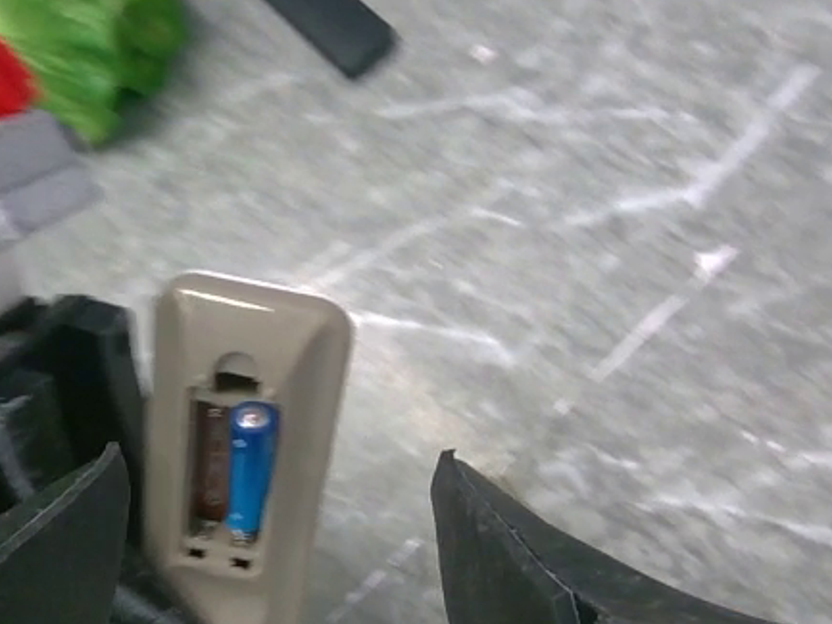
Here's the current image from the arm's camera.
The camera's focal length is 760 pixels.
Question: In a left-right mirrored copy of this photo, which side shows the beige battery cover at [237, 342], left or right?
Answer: right

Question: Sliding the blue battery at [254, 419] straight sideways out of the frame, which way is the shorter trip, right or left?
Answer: left

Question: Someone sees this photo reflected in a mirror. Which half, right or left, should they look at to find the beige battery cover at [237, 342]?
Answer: right

